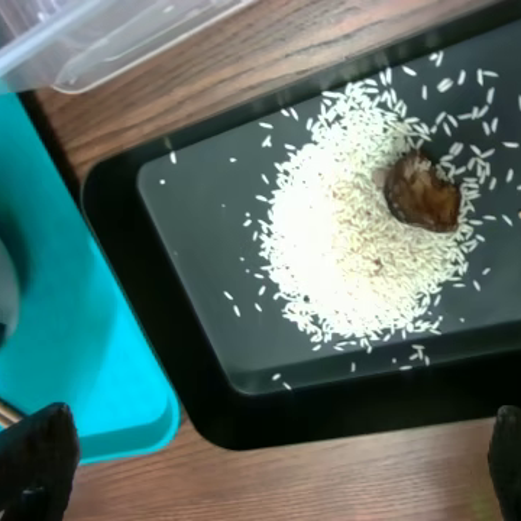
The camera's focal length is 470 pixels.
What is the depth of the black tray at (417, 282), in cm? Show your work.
Actual size: about 19.2 cm
Opposite edges: (386, 50), (436, 421)
Size in the image = sqrt((436 - 386)^2 + (421 - 50)^2) = 374 px
Distance = focal length * actual size / size in the image = 470 * 19.2 / 374 = 24.1 cm
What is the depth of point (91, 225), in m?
0.249
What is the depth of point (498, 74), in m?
0.213
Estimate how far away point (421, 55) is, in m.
0.215
